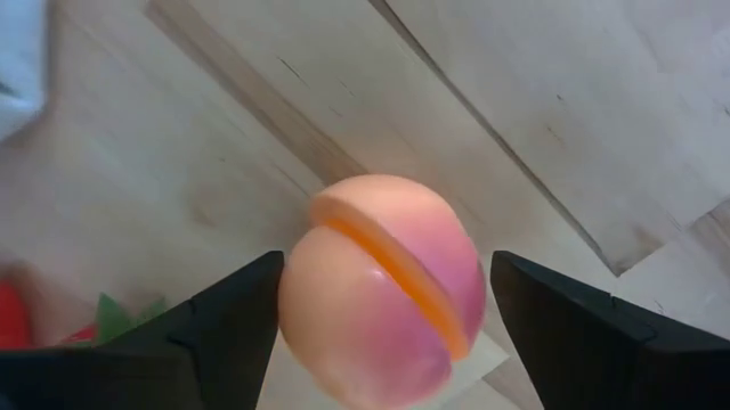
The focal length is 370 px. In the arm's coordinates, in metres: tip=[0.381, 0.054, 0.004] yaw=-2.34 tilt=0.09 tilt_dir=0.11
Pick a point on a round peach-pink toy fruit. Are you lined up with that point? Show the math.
Round peach-pink toy fruit: pixel (382, 289)
Spot straight below the gripper: (400, 266)
Offset right in the image ≈ -0.005 m
Offset up in the image ≈ 0.005 m, after correcting for the viewing angle (in raw pixels, the point is below the landing spot)
Image right, in the arm's axes = (cos(yaw), sin(yaw)) = (cos(-2.34), sin(-2.34)) = (-0.696, -0.718)
Image up, in the arm's axes = (-sin(yaw), cos(yaw)) = (0.718, -0.696)
Move = offset right · image right + offset up · image up = -0.005 · (-0.696, -0.718) + 0.005 · (0.718, -0.696) = (0.007, 0.000) m
New position = tip + move = (0.381, 0.054) + (0.007, 0.000) = (0.388, 0.054) m
Length of the move = √(0.007² + 0.000²) = 0.007 m
Lined up (within 0.02 m)? 0.007 < 0.02, so yes
